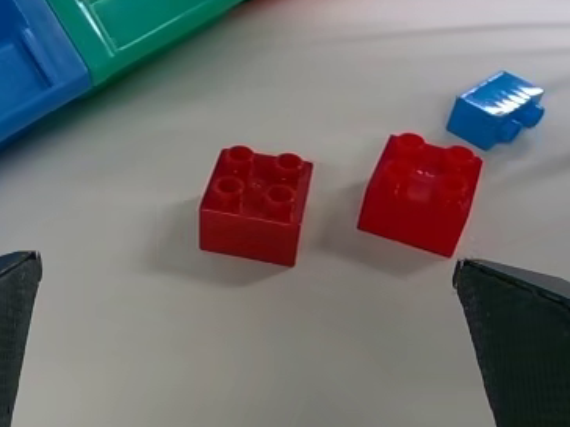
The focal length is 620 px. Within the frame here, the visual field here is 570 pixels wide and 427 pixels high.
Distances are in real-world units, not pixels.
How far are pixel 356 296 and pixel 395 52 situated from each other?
150 millimetres

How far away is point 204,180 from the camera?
231 millimetres

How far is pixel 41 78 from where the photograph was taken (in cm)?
21.1

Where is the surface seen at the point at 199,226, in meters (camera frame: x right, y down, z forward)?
(-0.028, 0.004, 0.200)

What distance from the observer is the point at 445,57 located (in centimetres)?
30.3

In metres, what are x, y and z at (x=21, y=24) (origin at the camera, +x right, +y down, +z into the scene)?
(-0.094, -0.068, 0.212)

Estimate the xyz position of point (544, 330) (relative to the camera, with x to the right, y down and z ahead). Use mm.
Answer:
(33, 15, 83)

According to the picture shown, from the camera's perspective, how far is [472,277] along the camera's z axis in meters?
0.10

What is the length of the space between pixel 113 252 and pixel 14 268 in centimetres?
11.7

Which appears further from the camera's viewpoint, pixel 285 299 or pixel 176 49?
pixel 176 49

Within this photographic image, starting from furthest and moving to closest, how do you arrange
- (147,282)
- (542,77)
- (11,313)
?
(542,77) > (147,282) > (11,313)

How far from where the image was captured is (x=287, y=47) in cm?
30.2

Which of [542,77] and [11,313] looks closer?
[11,313]

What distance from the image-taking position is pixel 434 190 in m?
0.21

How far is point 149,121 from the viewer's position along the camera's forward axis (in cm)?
25.6

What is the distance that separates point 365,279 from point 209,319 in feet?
0.17

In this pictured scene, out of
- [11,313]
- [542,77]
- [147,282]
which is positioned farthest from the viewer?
[542,77]

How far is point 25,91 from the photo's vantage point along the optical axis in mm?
206

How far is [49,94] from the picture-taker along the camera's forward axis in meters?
0.21

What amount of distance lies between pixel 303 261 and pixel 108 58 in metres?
0.11

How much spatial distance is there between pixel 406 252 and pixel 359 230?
0.02 meters

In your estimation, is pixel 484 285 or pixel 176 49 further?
pixel 176 49

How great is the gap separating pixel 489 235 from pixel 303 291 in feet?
0.23
